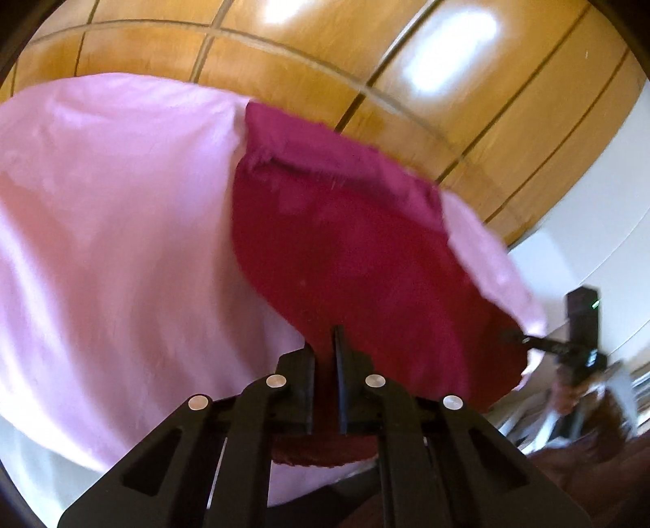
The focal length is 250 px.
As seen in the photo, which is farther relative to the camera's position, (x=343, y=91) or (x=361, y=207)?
(x=343, y=91)

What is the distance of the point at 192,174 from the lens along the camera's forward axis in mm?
198

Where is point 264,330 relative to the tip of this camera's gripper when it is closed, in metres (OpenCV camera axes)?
(-0.038, 0.003, 0.020)

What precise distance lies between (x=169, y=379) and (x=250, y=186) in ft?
0.605

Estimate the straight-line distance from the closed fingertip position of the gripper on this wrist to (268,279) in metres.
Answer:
0.058

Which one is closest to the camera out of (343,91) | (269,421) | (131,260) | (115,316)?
(269,421)

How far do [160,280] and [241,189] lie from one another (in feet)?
0.397

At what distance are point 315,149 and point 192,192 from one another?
177 millimetres

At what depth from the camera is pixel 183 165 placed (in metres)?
0.199

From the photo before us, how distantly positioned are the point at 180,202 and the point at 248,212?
58 millimetres

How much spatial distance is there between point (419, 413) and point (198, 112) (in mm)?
403

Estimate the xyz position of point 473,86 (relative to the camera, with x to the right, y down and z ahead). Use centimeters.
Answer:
(39.7, -49.3, 45.5)

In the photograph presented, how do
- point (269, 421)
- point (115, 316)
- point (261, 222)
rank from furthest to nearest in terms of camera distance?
point (261, 222), point (115, 316), point (269, 421)

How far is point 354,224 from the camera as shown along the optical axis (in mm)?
267

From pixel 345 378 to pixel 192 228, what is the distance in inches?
5.77

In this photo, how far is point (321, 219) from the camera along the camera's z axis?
24.1cm

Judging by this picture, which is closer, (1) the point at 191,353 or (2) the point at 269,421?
(2) the point at 269,421

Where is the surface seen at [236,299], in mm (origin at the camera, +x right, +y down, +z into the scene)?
(-56, 19, 150)

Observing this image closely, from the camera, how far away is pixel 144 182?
0.162 m

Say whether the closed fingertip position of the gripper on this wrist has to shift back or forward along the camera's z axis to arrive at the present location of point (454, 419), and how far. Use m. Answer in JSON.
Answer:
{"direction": "back", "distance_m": 0.075}

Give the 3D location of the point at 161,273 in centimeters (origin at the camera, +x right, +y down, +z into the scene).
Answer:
(-9.9, 0.3, 12.9)

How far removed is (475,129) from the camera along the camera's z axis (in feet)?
1.861

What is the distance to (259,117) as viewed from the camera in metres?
0.294

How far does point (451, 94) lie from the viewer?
48.2 centimetres

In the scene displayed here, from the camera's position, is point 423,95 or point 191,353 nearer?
point 191,353

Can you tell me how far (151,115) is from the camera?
222 mm

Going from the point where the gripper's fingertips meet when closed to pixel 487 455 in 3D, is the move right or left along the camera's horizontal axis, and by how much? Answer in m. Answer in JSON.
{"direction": "right", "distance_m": 0.045}
